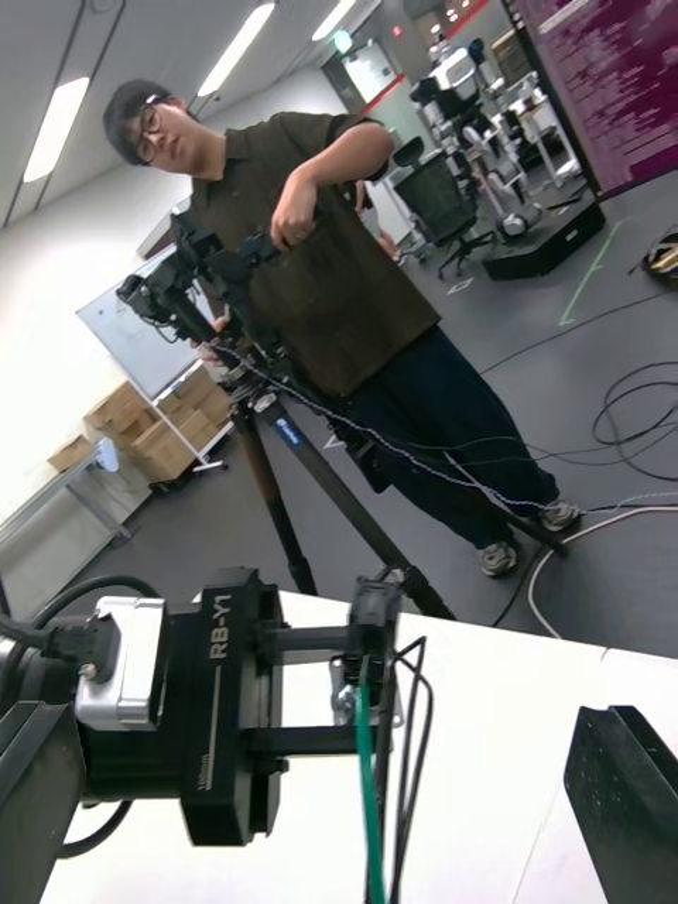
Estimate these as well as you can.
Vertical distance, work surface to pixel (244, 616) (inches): 14
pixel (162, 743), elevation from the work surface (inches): 14
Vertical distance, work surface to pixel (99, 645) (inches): 16
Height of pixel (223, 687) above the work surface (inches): 14
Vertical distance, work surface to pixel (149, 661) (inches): 16
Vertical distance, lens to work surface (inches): 19
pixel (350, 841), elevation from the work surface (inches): 0
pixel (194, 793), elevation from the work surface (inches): 13
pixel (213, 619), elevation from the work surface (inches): 14
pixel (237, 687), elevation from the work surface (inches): 13
